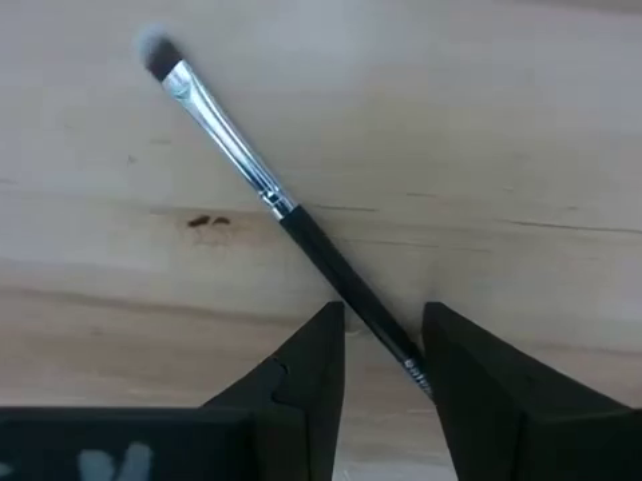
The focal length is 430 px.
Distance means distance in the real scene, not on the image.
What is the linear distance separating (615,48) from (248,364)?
113 millimetres

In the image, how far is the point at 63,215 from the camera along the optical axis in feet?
0.364

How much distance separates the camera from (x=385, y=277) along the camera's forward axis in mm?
106

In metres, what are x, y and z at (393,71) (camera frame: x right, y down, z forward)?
(0.016, -0.037, 0.094)

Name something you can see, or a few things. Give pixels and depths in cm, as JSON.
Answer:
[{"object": "brush", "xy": [282, 207], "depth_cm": 10.4}]

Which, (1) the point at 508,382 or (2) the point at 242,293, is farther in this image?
(2) the point at 242,293

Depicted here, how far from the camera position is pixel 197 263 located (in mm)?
110

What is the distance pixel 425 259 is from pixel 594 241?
3.9 cm

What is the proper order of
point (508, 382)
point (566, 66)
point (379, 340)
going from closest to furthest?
1. point (508, 382)
2. point (566, 66)
3. point (379, 340)

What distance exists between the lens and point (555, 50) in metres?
0.089

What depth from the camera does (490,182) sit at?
0.098 meters

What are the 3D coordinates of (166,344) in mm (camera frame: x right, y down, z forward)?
(-41, 28, 117)

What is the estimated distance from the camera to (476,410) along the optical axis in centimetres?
7.2

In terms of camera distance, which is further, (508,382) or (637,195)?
(637,195)

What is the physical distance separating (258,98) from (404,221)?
1.72 inches

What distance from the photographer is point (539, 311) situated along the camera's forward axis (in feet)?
0.341

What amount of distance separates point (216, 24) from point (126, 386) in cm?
9.6

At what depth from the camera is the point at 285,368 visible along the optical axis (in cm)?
7.0
